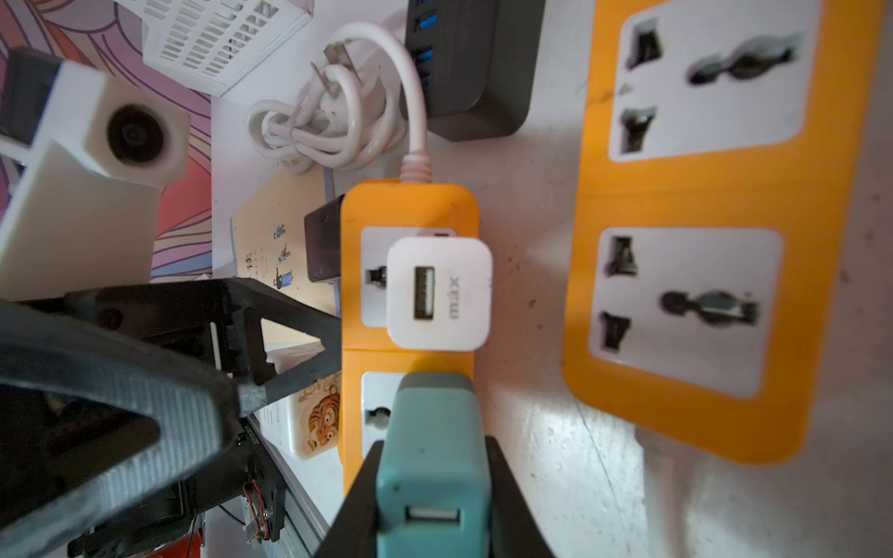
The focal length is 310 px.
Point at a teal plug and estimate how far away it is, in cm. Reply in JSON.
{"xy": [435, 424], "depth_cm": 8.5}
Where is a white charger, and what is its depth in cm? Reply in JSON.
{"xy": [440, 292], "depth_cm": 9.5}
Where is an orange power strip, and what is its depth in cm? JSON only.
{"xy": [408, 207], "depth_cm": 11.3}
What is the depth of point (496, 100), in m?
0.119
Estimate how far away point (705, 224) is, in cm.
7.2
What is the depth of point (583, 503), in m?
0.121
